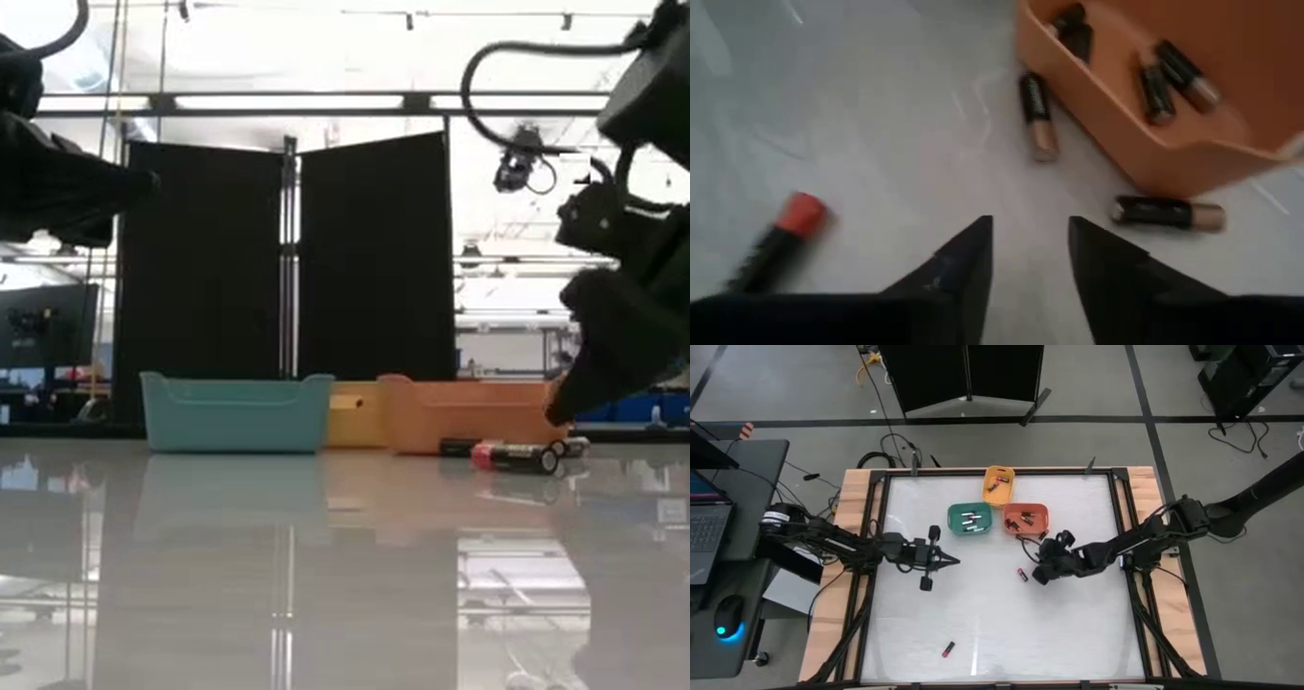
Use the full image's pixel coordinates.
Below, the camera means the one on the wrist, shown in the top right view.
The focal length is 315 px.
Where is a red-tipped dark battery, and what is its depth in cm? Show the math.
Position in the image: (776, 240)
Edge pixels: (762, 238), (792, 259)
Size in the image = √((792 - 762)² + (259 - 238)²) = 37 px
Actual size ≈ 1.4 cm
Depth = focal length × actual size / size in the image = 315 × 1.4 / 37 = 11.9 cm
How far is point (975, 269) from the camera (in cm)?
7.1
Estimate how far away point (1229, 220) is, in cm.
15.6
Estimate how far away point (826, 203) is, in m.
0.138
